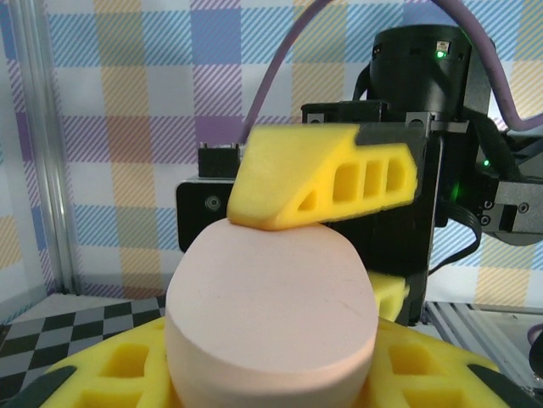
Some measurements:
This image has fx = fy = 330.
Of pixel (497, 224) and pixel (402, 178), the one with the larger depth is pixel (497, 224).
Straight-line distance, pixel (156, 269) to pixel (52, 238): 21.7 cm.
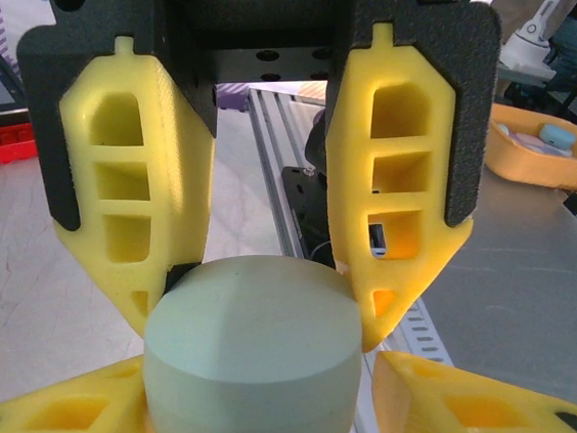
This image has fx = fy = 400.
Of pixel (95, 221) and pixel (197, 185), the one with the larger depth is pixel (197, 185).
Straight-line distance, pixel (95, 221) to pixel (411, 236): 6.4 cm.
